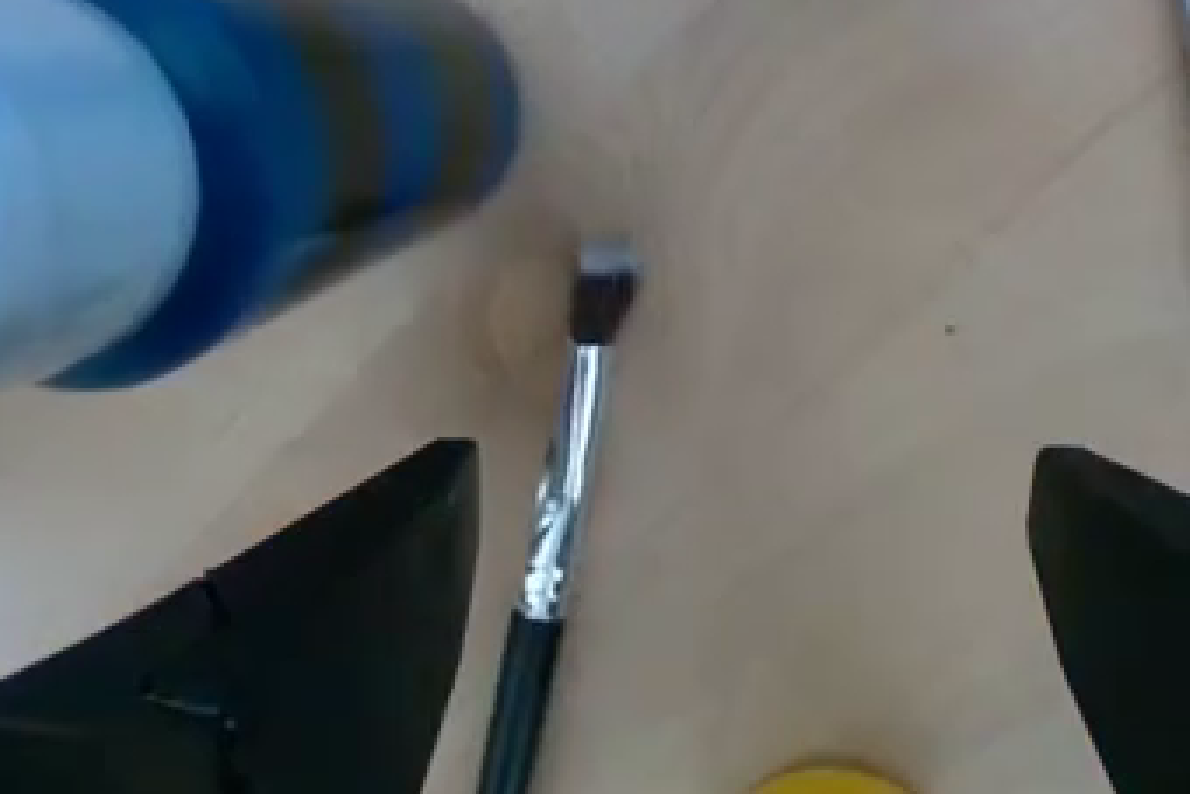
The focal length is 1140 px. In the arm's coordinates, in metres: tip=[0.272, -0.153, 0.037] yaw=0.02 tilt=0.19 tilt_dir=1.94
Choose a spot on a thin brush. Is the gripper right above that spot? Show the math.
Thin brush: pixel (603, 302)
Going straight down, the gripper lands at: (745, 374)
Offset right in the picture ~ -0.019 m
Offset up in the picture ~ 0.010 m
Picture right, in the arm's axes = (cos(yaw), sin(yaw)) = (cos(0.02), sin(0.02)) = (1.000, 0.020)
Picture up, in the arm's axes = (-sin(yaw), cos(yaw)) = (-0.020, 1.000)
Move = offset right * picture right + offset up * picture up = -0.019 * (1.000, 0.020) + 0.010 * (-0.020, 1.000) = (-0.019, 0.010) m
New position = tip + move = (0.272, -0.153) + (-0.019, 0.010) = (0.253, -0.143) m
Distance to move = sqrt((-0.019)**2 + 0.010**2) = 0.021 m
Lined up (within 0.02 m)? 0.021 >= 0.02, so no
